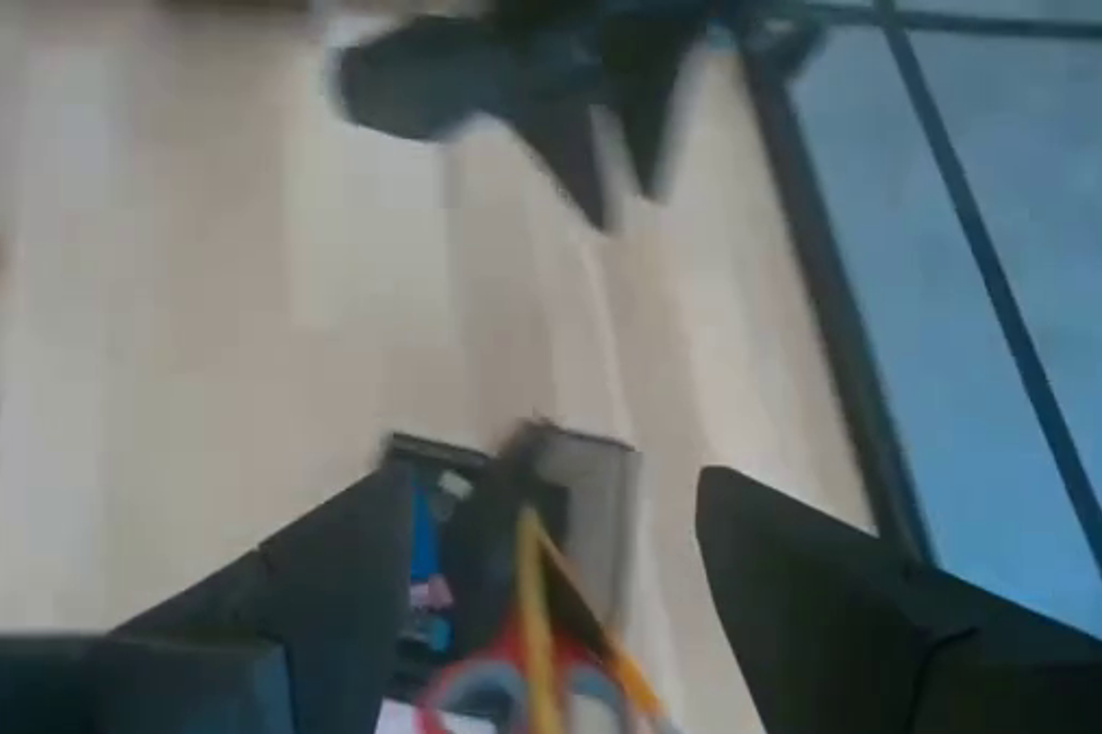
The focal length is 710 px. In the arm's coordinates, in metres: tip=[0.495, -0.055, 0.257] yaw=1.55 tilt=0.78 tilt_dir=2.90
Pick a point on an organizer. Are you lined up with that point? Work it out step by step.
Organizer: pixel (551, 489)
Where the gripper would land if lowered vertically: (403, 624)
Gap right in the image ≈ 0.051 m
Gap up in the image ≈ 0.049 m
Image right, in the arm's axes = (cos(yaw), sin(yaw)) = (cos(1.55), sin(1.55)) = (0.021, 1.000)
Image up, in the arm's axes = (-sin(yaw), cos(yaw)) = (-1.000, 0.021)
Move = gap right × image right + gap up × image up = 0.051 × (0.021, 1.000) + 0.049 × (-1.000, 0.021) = (-0.048, 0.052) m
Target = tip + move = (0.495, -0.055) + (-0.048, 0.052) = (0.447, -0.003) m
Distance to move = √((-0.048)² + 0.052²) = 0.071 m
Lined up (within 0.02 m)? 0.071 ≥ 0.02, so no
